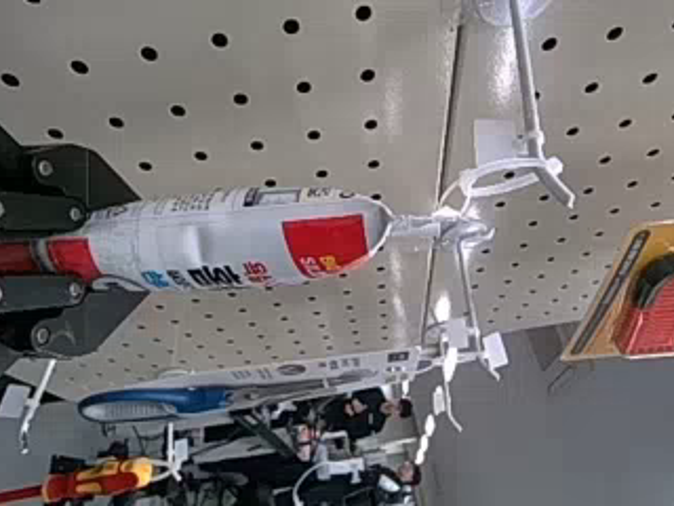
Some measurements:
Q: How far away from the viewer does the spot at pixel (380, 154) sit? (Unit: cm) Round it. Reply in plain English.
A: Its depth is about 25 centimeters.
Q: Give me the depth of the tube seen at (236, 241). (Unit: cm) Round it. Reply in plain English.
A: It's roughly 11 centimeters from the lens.
Q: How far away from the viewer does the spot at pixel (502, 159) sit? (Unit: cm) Round it. Reply in plain English.
A: Maybe 14 centimeters.
Q: Taking depth into account, what's the distance between the spot at pixel (502, 159) and the spot at pixel (144, 230)? (Unit: cm) Round it. Reply in plain English.
A: I get 11 centimeters.
Q: How far off is the spot at pixel (340, 66) from the tube seen at (236, 241)? (Unit: cm) Round it. Reply in plain English.
A: Around 12 centimeters.
